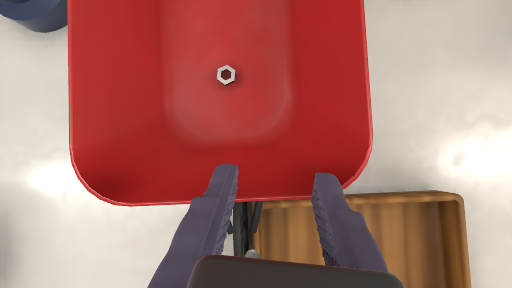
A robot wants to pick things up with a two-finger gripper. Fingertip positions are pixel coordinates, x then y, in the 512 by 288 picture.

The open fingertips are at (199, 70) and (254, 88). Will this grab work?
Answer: Yes

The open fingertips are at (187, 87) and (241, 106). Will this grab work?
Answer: No

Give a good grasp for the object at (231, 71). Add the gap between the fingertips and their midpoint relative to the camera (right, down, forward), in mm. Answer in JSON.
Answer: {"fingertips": [[207, 86], [247, 68]], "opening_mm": 41, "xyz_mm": [-26, -61, 293]}

